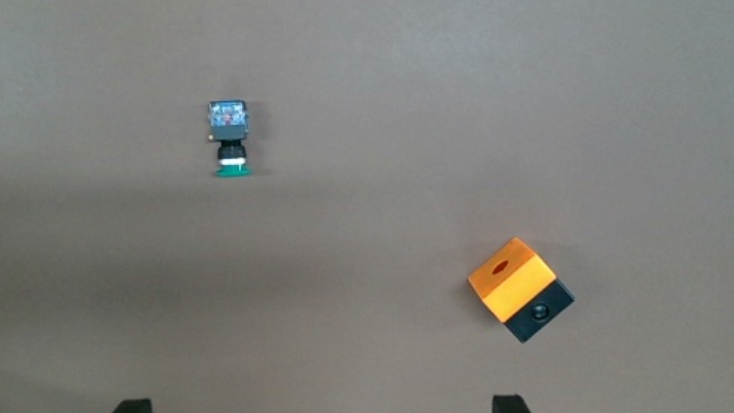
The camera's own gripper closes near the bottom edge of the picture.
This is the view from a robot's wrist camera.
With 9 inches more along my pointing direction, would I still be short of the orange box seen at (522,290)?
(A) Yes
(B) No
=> A
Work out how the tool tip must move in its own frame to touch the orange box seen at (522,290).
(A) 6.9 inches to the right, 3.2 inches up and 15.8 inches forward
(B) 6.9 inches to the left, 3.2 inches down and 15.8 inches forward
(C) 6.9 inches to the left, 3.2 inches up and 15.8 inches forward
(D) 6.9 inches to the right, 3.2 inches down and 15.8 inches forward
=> D
